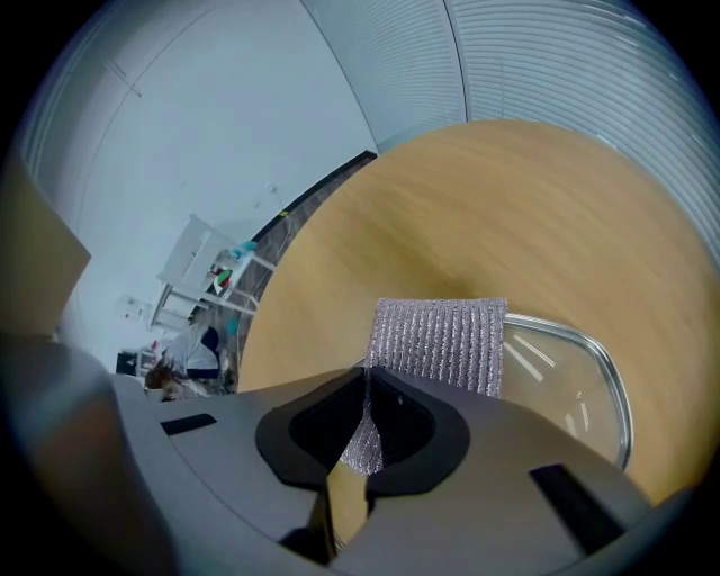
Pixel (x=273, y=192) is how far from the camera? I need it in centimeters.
154.3 cm
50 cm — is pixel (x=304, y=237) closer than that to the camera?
yes
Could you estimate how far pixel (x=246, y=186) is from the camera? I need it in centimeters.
135.5 cm
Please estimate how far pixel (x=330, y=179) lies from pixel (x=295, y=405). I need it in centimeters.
208.2 cm
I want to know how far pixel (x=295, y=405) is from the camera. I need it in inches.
2.4 in
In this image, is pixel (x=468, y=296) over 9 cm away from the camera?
yes
